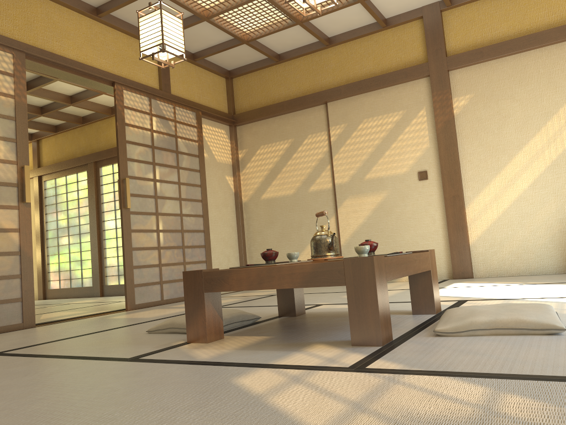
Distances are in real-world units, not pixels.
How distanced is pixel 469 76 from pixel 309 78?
6.34 ft

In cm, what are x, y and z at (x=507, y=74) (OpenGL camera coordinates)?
(229, 140, -501)

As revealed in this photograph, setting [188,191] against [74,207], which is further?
[74,207]

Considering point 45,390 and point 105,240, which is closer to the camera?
point 45,390

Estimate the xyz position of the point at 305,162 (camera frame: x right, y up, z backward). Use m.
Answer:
(0.29, 0.62, -6.19)

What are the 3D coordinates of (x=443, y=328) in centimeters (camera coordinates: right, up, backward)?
(66, -47, -200)

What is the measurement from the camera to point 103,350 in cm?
240

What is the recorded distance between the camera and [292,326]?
2675mm

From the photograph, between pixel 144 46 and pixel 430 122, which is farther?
pixel 430 122

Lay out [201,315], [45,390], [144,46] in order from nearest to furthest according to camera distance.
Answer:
[45,390] < [201,315] < [144,46]

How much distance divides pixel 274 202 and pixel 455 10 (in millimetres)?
3057

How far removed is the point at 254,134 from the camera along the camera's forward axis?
21.7ft

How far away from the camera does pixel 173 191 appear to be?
545cm

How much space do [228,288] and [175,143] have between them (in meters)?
3.61

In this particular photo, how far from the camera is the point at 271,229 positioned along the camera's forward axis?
642 cm

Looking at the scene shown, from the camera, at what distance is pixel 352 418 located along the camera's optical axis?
1.11 metres

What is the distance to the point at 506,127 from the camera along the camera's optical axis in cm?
499

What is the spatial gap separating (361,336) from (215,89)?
5196 mm

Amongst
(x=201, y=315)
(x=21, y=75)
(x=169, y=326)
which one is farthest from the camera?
(x=21, y=75)

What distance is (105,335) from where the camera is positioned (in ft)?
9.80

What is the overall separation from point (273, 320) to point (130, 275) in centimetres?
226

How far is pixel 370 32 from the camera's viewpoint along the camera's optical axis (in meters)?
5.71

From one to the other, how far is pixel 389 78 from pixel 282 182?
185 centimetres
